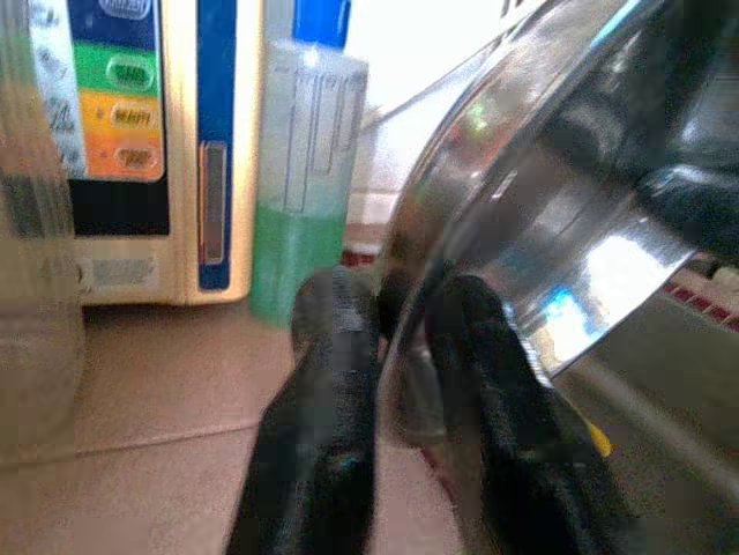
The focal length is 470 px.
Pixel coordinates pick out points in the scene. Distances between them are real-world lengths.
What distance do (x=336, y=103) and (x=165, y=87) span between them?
0.279 feet

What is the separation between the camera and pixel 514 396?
0.065m

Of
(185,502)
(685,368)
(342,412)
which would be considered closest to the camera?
(342,412)

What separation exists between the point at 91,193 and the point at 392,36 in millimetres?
316

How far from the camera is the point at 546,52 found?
67 millimetres

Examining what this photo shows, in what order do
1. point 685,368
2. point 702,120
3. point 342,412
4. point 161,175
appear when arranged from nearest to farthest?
point 342,412, point 702,120, point 161,175, point 685,368

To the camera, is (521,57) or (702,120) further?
(702,120)

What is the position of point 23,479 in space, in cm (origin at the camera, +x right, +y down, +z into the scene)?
(-13.9, 8.0, 18.4)

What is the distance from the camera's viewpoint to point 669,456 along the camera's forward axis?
47.2 cm

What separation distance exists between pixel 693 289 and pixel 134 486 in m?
0.561

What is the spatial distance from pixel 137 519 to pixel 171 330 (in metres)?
0.123

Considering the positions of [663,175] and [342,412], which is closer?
[342,412]

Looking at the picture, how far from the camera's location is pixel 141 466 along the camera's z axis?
0.646 ft

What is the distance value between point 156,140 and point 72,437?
0.142m

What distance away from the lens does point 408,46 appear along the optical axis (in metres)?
0.441

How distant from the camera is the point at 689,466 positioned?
0.461 m

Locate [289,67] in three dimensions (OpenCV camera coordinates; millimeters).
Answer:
(-43, -106, 235)

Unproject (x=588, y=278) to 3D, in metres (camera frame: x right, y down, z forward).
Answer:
(0.088, 0.001, 0.189)

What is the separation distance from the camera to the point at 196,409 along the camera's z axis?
0.230 metres

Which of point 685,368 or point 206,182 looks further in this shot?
point 685,368

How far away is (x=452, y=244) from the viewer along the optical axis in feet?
0.234

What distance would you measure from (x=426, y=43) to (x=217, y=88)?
0.289 metres

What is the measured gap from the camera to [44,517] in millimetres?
172
